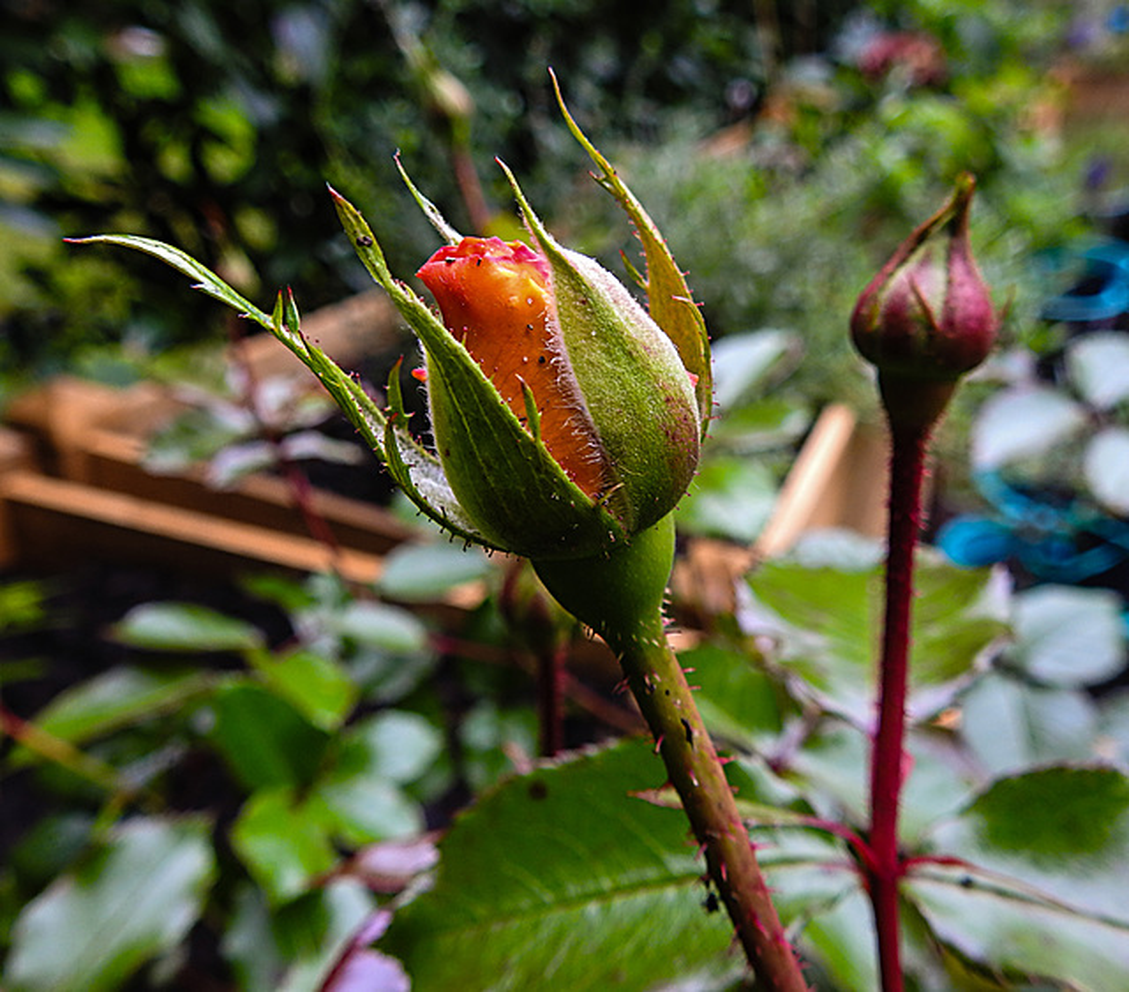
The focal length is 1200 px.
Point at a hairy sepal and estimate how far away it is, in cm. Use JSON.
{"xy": [489, 440], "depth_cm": 10.9}
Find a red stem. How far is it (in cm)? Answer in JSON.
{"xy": [895, 699], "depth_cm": 15.4}
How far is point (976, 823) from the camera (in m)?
0.19
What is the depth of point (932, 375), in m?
0.15
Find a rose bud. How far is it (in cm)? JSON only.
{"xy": [547, 389], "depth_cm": 11.3}
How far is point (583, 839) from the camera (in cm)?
16.6
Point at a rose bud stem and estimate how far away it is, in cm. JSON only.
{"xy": [678, 731], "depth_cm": 11.2}
